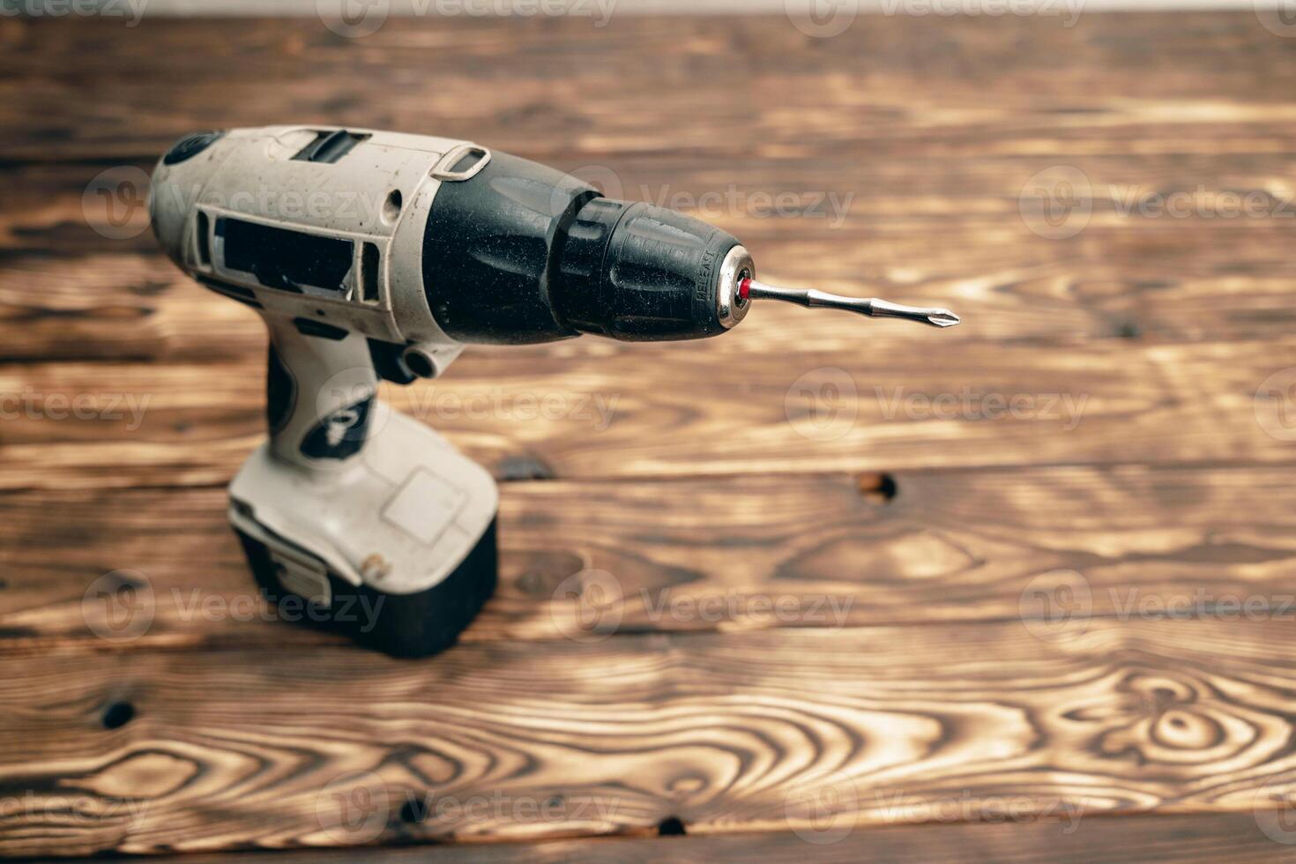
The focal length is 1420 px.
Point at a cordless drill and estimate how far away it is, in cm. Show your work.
Pixel: (402, 320)
Opposite edges: (234, 488), (596, 190)
Size in pixels = √((596 − 234)² + (488 − 190)²) = 469 px
Physical size ≈ 16.7 cm
Depth = focal length × physical size ÷ size in pixels = 1420 × 16.7 ÷ 469 = 50.6 cm
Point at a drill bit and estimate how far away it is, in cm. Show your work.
Pixel: (848, 302)
Opposite edges: (739, 286), (957, 320)
Size in pixels = √((957 − 739)² + (320 − 286)²) = 221 px
Physical size ≈ 6.8 cm
Depth = focal length × physical size ÷ size in pixels = 1420 × 6.8 ÷ 221 = 43.7 cm
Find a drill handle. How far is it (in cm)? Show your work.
Pixel: (317, 392)
Opposite edges: (309, 319), (328, 469)
Size in pixels = √((328 − 309)² + (469 − 319)²) = 151 px
Physical size ≈ 6.0 cm
Depth = focal length × physical size ÷ size in pixels = 1420 × 6.0 ÷ 151 = 56.4 cm
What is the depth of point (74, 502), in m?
0.654
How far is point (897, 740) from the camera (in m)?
0.601
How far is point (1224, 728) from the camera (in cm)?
60.8
